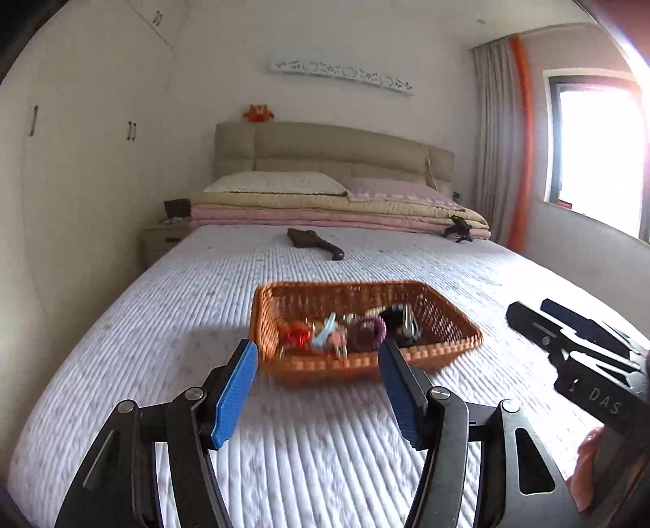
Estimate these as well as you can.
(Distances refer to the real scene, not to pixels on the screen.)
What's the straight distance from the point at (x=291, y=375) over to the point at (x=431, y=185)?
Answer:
about 1974 mm
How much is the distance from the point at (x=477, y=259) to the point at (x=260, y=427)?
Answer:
about 1008 mm
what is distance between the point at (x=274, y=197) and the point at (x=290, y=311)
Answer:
about 865 mm
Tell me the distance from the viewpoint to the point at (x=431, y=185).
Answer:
about 1771 mm
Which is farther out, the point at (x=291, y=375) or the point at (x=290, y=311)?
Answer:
the point at (x=290, y=311)
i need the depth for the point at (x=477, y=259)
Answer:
about 889 mm
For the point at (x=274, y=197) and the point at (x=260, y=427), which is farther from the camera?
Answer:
the point at (x=274, y=197)
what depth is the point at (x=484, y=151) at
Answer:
about 1763 mm
